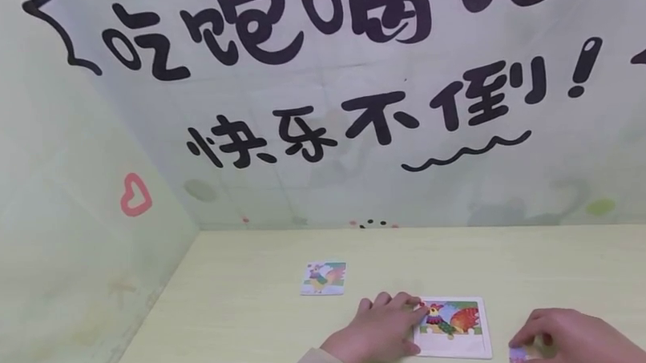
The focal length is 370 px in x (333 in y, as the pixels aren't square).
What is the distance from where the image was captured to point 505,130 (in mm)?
544

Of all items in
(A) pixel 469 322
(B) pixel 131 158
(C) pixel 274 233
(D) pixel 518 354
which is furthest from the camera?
(C) pixel 274 233

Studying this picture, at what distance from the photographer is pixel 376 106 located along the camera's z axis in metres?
0.543

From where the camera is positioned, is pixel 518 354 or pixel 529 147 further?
pixel 529 147

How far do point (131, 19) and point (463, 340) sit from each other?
2.154 ft

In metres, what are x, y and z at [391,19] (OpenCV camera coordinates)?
(0.082, -0.212, 0.456)

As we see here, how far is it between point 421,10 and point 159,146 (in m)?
0.484

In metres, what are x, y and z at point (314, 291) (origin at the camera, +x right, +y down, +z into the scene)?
(-0.015, 0.214, 0.640)

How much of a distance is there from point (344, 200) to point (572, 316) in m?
0.406

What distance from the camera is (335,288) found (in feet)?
2.081

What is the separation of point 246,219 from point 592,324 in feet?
2.018

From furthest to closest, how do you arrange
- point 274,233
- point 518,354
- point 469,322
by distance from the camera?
1. point 274,233
2. point 469,322
3. point 518,354

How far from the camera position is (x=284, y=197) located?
70.9 cm

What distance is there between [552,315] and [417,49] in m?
0.405

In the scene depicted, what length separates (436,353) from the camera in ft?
1.634

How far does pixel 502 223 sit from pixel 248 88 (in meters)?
0.512

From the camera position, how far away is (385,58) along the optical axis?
489 mm

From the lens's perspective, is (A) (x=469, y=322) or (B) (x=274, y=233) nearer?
(A) (x=469, y=322)

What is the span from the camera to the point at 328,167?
641mm

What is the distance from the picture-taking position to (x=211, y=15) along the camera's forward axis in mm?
490

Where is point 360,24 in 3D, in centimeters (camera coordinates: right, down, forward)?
(4.7, -20.9, 46.7)

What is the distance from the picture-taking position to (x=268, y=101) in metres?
0.566
